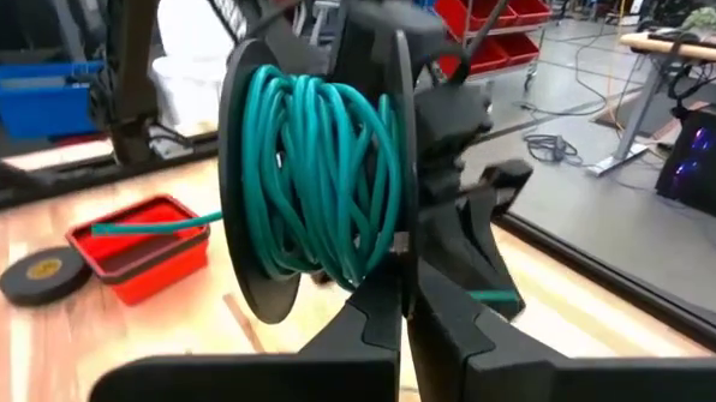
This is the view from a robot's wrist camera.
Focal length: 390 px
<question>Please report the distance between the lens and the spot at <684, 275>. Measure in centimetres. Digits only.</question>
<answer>156</answer>
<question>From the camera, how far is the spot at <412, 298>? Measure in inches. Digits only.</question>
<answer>3</answer>
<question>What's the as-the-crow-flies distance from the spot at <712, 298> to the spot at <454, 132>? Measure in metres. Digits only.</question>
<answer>1.85</answer>
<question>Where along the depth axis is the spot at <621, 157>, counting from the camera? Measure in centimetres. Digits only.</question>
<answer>240</answer>
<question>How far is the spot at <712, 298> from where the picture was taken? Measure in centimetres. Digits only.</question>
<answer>146</answer>
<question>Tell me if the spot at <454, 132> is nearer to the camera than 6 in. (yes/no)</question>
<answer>no</answer>
